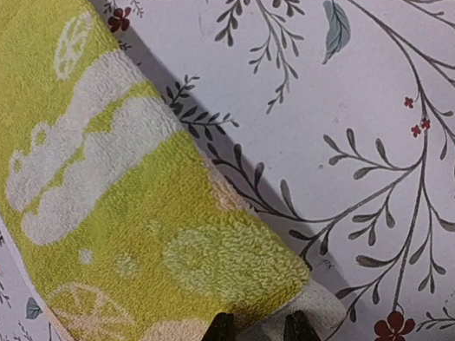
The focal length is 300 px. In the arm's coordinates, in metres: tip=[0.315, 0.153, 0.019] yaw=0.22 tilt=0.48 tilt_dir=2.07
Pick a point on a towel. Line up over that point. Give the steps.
Towel: pixel (137, 241)
Going straight down, the gripper lands at: (259, 322)
Offset right in the picture ~ -0.045 m
Offset up in the picture ~ 0.028 m
Picture right, in the arm's axes = (cos(yaw), sin(yaw)) = (cos(0.22), sin(0.22)) = (0.976, 0.218)
Picture up, in the arm's axes = (-sin(yaw), cos(yaw)) = (-0.218, 0.976)
Move = offset right * picture right + offset up * picture up = -0.045 * (0.976, 0.218) + 0.028 * (-0.218, 0.976) = (-0.050, 0.018) m
New position = tip + move = (0.315, 0.153) + (-0.050, 0.018) = (0.265, 0.171) m
Length of the move = sqrt((-0.050)**2 + 0.018**2) = 0.053 m
Lined up already (within 0.02 m)? 0.053 >= 0.02, so no
